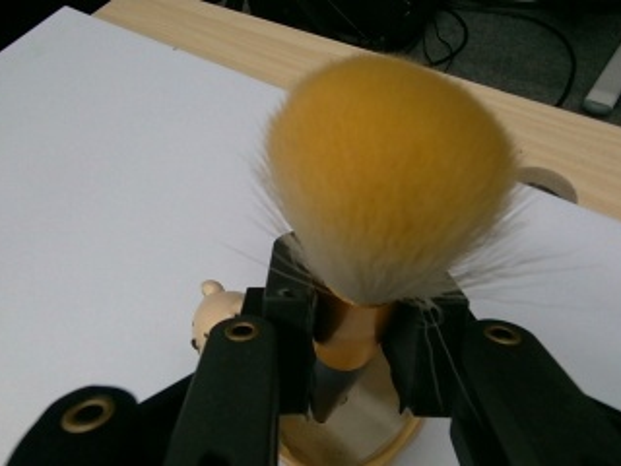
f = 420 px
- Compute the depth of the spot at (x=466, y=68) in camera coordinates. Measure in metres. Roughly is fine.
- 1.38 metres
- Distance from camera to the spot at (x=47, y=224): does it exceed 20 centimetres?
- Yes
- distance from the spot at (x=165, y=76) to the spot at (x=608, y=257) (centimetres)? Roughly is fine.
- 38 centimetres
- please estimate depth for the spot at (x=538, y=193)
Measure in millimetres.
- 264 millimetres
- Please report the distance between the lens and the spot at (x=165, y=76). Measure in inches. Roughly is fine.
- 15 inches
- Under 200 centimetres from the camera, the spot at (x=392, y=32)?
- Yes
